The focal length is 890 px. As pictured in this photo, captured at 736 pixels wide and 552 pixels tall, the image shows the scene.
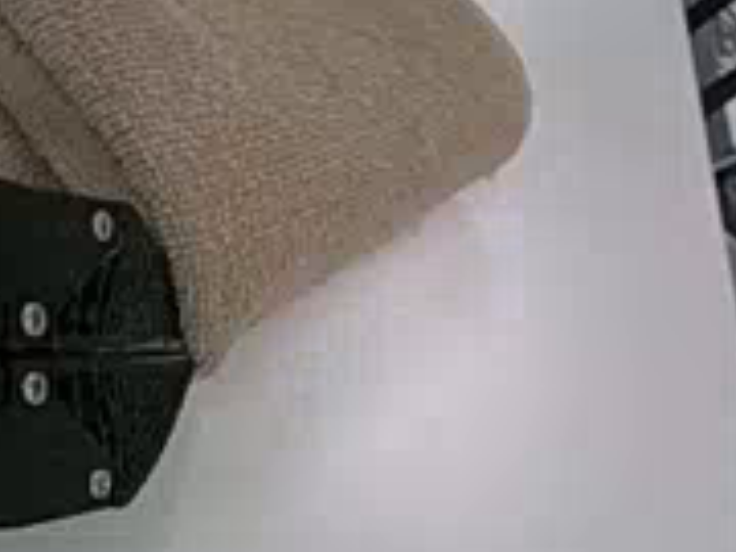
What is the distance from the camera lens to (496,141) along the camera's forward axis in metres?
0.357

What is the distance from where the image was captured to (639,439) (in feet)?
1.155

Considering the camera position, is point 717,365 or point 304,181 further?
point 717,365

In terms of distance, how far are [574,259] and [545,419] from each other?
9.0 centimetres

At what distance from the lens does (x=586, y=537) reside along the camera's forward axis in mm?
304

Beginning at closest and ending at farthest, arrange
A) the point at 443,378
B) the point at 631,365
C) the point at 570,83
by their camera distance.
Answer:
the point at 443,378
the point at 631,365
the point at 570,83

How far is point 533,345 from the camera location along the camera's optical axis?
33.8cm

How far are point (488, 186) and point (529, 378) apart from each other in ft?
0.286

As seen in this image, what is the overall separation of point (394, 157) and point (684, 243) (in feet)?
0.744

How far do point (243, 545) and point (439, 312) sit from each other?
0.119 m

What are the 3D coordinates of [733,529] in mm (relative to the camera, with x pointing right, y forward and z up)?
(159, 362, -110)

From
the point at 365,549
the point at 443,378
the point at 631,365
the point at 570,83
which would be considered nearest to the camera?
the point at 365,549

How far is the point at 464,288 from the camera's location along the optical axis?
1.078 feet

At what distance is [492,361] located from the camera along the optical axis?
318 millimetres

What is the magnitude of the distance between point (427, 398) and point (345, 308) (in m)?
0.039

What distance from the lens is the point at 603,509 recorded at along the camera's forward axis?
1.037 ft

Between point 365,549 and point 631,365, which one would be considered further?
point 631,365

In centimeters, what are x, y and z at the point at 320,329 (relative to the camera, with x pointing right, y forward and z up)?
(-1.4, 27.8, -1.7)

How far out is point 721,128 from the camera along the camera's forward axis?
9.135 ft

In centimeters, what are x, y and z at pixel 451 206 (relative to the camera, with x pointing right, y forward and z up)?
(3.3, 34.8, 2.7)

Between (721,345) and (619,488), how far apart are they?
0.138 m

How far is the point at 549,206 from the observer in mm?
391
